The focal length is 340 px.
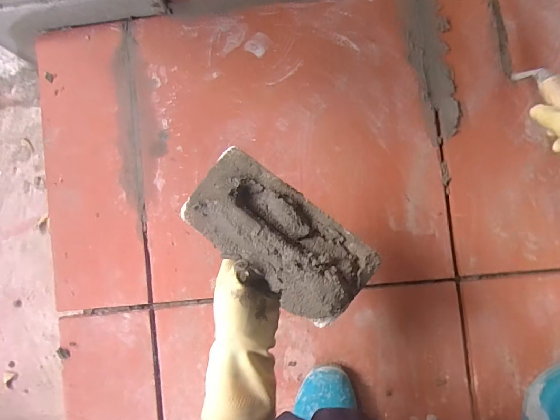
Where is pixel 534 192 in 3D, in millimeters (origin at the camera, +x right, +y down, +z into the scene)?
(402, -28, 529)

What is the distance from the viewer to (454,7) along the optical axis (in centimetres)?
54.8

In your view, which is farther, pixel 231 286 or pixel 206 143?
pixel 206 143

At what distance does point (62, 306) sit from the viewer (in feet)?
1.913

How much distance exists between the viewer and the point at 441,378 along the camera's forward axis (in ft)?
1.734

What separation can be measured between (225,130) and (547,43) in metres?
0.535

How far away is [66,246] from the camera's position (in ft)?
1.907

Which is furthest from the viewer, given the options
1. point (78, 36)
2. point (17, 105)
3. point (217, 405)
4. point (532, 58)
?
point (17, 105)

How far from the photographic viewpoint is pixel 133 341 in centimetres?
56.2

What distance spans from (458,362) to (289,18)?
622 mm

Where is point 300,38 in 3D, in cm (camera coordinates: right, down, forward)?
(3.4, -28.8, 56.3)

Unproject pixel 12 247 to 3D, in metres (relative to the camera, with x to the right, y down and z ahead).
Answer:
(-0.599, 0.083, 0.752)

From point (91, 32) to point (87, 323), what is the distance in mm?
518

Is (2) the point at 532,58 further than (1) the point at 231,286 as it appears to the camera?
Yes

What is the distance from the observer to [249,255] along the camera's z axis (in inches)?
14.03

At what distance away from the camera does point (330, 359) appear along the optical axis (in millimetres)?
540

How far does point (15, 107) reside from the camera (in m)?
0.764

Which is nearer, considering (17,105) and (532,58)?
(532,58)

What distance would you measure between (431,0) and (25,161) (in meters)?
0.883

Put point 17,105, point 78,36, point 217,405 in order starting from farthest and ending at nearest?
point 17,105 > point 78,36 > point 217,405

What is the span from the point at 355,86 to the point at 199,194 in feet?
1.123

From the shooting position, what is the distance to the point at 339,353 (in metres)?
0.541

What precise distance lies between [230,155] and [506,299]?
48.9 centimetres
